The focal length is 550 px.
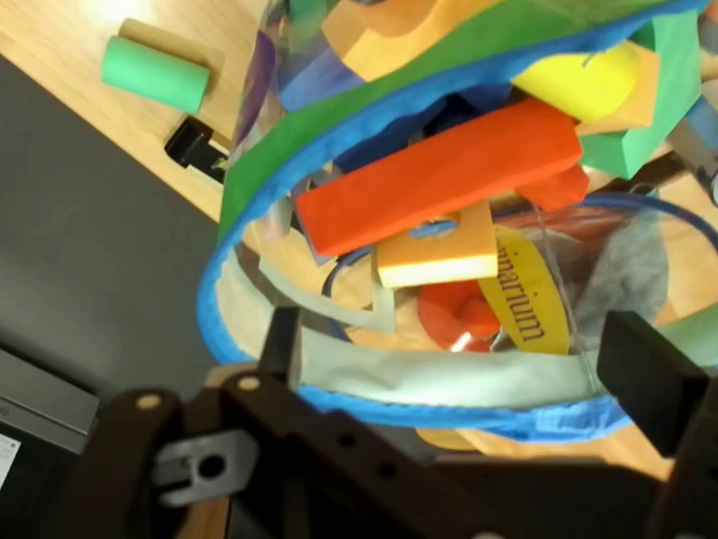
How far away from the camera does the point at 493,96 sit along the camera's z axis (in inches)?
11.74

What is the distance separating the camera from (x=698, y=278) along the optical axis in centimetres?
60.0

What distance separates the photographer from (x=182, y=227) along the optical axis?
1785mm

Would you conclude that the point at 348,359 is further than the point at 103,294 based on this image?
No

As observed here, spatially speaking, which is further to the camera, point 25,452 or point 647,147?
point 25,452

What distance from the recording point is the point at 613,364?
153 millimetres

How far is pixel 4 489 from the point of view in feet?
6.321

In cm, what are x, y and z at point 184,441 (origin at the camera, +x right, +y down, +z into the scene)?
(-3.4, 3.4, 10.6)

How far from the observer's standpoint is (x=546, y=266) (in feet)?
1.377

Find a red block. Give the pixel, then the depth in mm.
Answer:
[440, 179], 297 mm

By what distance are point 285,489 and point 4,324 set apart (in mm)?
2396

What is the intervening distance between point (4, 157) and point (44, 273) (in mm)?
470

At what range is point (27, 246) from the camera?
5.942 feet

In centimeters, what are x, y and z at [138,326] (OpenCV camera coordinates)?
(-85.3, 22.2, 211.0)

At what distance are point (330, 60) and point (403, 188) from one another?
7.9cm

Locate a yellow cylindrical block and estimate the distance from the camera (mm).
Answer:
(583, 81), 265 mm

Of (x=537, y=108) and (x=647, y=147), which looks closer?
(x=537, y=108)

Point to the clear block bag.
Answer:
(389, 403)

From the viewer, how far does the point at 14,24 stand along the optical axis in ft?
1.342

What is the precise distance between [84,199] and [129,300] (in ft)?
1.496
